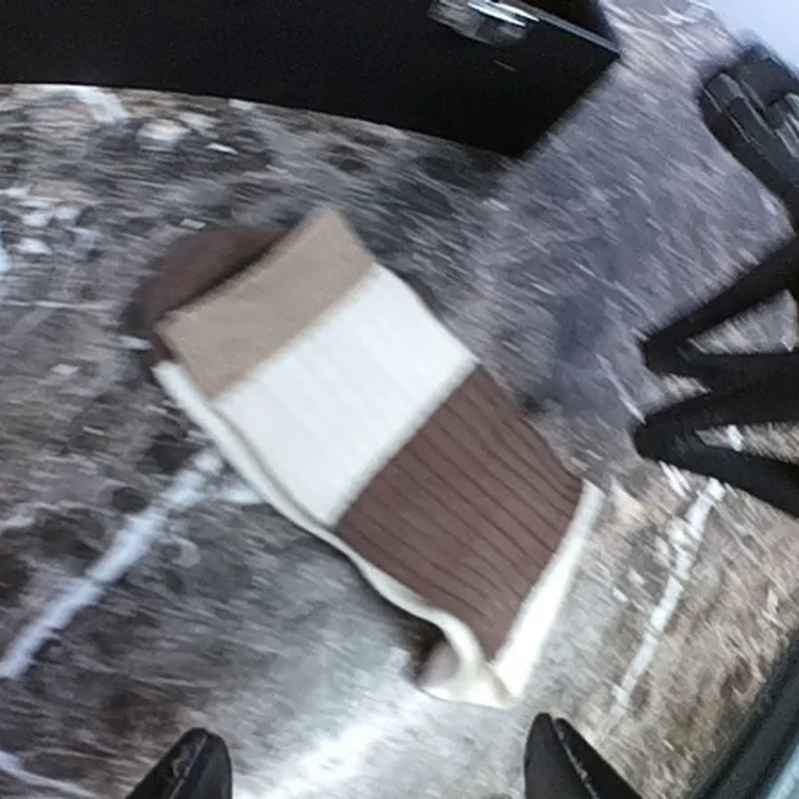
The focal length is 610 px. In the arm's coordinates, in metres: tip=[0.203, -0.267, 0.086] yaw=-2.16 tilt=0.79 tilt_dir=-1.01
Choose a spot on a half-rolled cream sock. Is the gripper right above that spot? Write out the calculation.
Half-rolled cream sock: pixel (337, 396)
Where the gripper would land: (267, 692)
Gap right in the image: about 0.018 m
Gap up in the image: about 0.087 m
Image right, in the arm's axes = (cos(yaw), sin(yaw)) = (cos(-2.16), sin(-2.16)) = (-0.556, -0.831)
Image up, in the arm's axes = (-sin(yaw), cos(yaw)) = (0.831, -0.556)
Move = gap right * image right + gap up * image up = 0.018 * (-0.556, -0.831) + 0.087 * (0.831, -0.556) = (0.062, -0.063) m
Goal = tip + move = (0.203, -0.267) + (0.062, -0.063) = (0.265, -0.330) m
Length of the move = sqrt(0.062^2 + (-0.063)^2) = 0.088 m
Lined up (within 0.02 m)? 0.088 >= 0.02, so no
